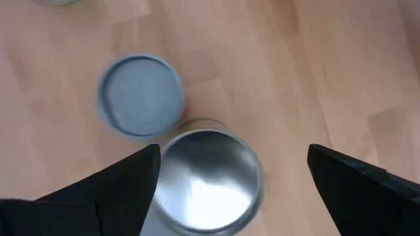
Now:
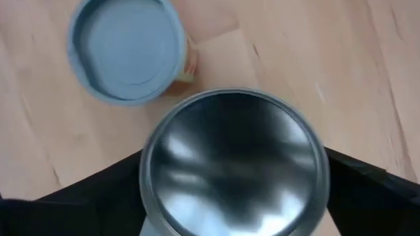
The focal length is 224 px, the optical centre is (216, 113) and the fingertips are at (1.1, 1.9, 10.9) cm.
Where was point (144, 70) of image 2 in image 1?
[152, 112]
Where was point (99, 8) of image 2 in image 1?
[118, 68]
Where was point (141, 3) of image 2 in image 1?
[152, 66]
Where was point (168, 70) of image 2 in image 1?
[172, 114]
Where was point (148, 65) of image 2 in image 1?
[155, 109]
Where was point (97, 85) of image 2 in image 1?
[117, 125]
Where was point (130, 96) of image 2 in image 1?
[143, 133]
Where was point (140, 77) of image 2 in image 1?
[150, 117]
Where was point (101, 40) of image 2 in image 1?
[120, 90]
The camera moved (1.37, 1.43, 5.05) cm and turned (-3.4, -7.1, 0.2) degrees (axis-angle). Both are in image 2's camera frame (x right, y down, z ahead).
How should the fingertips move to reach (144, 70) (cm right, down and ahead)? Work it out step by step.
Match in image 1: (152, 112)
Lens distortion: small
Without the rotation = (152, 112) rotated by (3.4, 7.1, -0.2) degrees = (181, 99)
Disparity in x = 181 - 144 = 37 px
Pixels from centre = 181 - 216 = -35 px
Depth = (focal length × move right - pixels from centre × move ahead) / disparity = (224 × 1.37 - (-35) × 5.05) / 37 = (306.88 - (-176.75)) / 37 = 483.63 / 37 = 13.1 cm
Right of the camera = (x - centre x) × depth / focal length = (144 - 216) × 13.1 / 224 = -4.2 cm
Down from the camera = (y - centre y) × depth / focal length = (70 - 113) × 13.1 / 224 = -2.5 cm
From the fingertips = (right, down, depth) - fingertips = (-4.2, -2.5, 13.1) - (1.1, 1.9, 10.9) = (-5.3, -4.4, 2.2) cm
Would closing now pinch that exact spot? no
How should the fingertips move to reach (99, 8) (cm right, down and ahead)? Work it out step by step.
Match in image 1: (118, 68)
Lens distortion: small
Without the rotation = (118, 68) rotated by (3.4, 7.1, -0.2) degrees = (148, 57)
Disparity in x = 148 - 99 = 49 px
Pixels from centre = 148 - 216 = -68 px
Depth = (focal length × move right - pixels from centre × move ahead) / disparity = (224 × 1.37 - (-68) × 5.05) / 49 = (306.88 - (-343.4)) / 49 = 650.28 / 49 = 13.3 cm
Right of the camera = (x - centre x) × depth / focal length = (99 - 216) × 13.3 / 224 = -6.9 cm
Down from the camera = (y - centre y) × depth / focal length = (8 - 113) × 13.3 / 224 = -6.2 cm
From the fingertips = (right, down, depth) - fingertips = (-6.9, -6.2, 13.3) - (1.1, 1.9, 10.9) = (-8.0, -8.1, 2.4) cm
Would closing now pinch that exact spot? no
